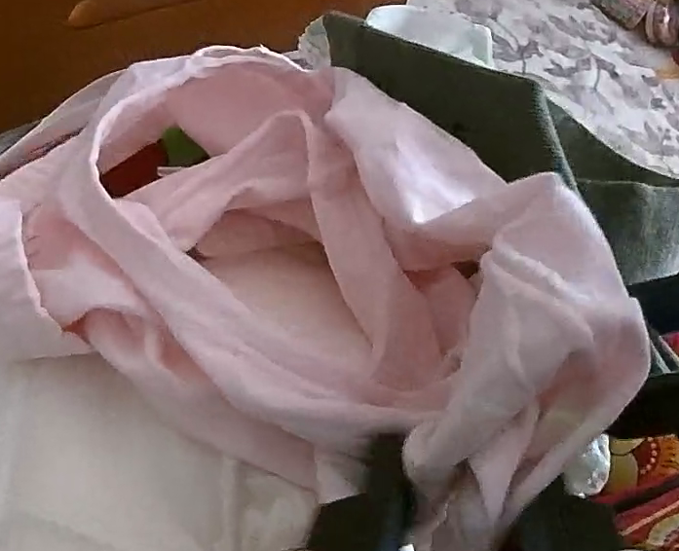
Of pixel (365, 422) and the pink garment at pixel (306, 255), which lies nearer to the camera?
Pixel (365, 422)
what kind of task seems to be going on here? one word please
laundry
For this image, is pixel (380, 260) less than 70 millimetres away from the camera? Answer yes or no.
No
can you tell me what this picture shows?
a black gripper at the bottom is at a bunched-up pink cloth, with a dark grey-green fabric-like bin and a floral patterned sheet behind it.
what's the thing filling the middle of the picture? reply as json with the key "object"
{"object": "crumpled pink cloth, probably a garment"}
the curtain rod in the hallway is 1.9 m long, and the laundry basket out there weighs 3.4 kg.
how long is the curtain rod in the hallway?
the curtain rod in the hallway is 1.9 m long.
